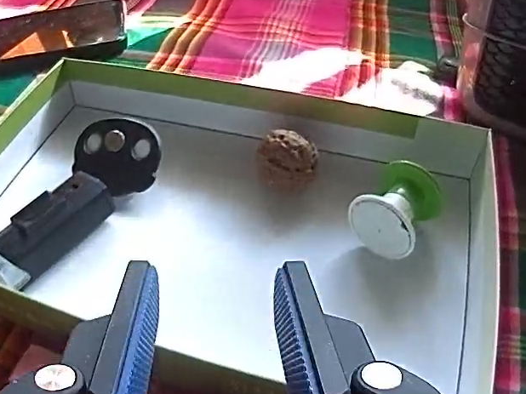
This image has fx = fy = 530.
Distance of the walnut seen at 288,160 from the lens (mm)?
Around 243 mm
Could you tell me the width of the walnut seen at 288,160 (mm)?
Around 30 mm
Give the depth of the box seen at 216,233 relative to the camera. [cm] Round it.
Around 24 cm
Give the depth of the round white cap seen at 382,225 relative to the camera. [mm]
Around 214 mm
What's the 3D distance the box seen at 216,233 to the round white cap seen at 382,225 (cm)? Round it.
Around 8 cm
